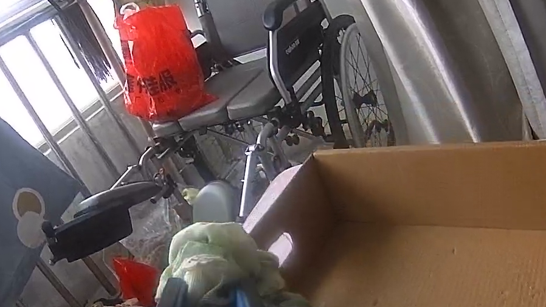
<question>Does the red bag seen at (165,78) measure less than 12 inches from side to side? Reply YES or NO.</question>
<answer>YES</answer>
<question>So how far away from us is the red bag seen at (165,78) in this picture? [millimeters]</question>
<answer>~1352 millimeters</answer>
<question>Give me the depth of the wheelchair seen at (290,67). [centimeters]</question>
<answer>~115.4 centimeters</answer>
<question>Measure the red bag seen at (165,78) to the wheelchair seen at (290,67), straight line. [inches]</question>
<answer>~15.7 inches</answer>
